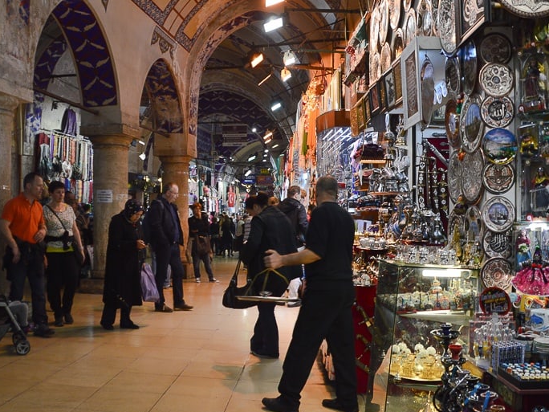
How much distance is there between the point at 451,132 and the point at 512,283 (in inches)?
53.0

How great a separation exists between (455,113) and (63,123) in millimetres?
9351

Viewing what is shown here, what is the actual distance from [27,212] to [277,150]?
28297 millimetres

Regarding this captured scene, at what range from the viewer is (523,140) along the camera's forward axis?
3389mm

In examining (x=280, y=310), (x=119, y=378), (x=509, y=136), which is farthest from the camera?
(x=280, y=310)

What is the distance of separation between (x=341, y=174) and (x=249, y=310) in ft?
8.45

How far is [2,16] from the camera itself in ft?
17.6

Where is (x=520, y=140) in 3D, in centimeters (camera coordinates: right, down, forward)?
(155, -41, 343)

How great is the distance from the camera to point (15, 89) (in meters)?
5.50

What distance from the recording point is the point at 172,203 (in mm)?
7078

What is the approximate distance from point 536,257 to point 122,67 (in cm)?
725

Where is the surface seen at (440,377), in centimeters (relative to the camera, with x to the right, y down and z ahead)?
(87, 90, 284)

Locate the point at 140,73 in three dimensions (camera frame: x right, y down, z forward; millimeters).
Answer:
(-2331, -2296, 9343)

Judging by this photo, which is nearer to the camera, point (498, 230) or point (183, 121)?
point (498, 230)

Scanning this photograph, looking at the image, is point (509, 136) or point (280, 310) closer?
point (509, 136)

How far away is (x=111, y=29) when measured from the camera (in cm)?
822

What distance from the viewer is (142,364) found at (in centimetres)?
449

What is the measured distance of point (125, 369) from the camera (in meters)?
4.33

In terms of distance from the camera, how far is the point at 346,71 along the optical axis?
367 inches

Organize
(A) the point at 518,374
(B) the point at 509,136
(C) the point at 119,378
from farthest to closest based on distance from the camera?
(C) the point at 119,378
(B) the point at 509,136
(A) the point at 518,374

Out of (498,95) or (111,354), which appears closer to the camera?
(498,95)

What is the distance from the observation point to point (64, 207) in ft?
19.2

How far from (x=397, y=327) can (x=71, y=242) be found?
4.12 meters
